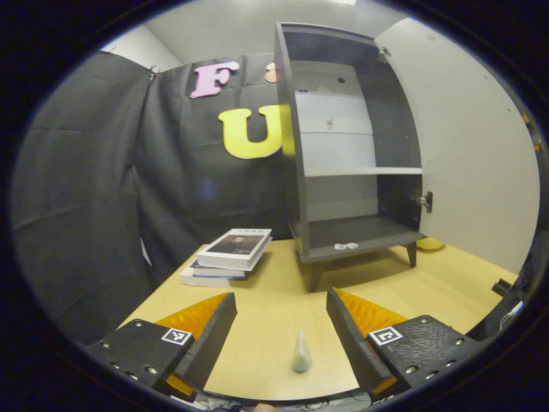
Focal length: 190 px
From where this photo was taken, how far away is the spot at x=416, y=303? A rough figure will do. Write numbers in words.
Two hundred sixty millimetres
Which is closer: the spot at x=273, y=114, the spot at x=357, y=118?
The spot at x=357, y=118
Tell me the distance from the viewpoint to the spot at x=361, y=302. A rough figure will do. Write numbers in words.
One hundred seven millimetres
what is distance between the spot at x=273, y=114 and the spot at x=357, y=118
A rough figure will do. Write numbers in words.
Three hundred eighty-four millimetres
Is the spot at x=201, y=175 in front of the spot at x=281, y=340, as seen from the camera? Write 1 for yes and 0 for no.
0
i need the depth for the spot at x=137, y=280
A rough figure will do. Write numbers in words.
Five hundred ninety-five millimetres
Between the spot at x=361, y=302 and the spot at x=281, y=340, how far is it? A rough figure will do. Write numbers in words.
Two hundred sixty millimetres
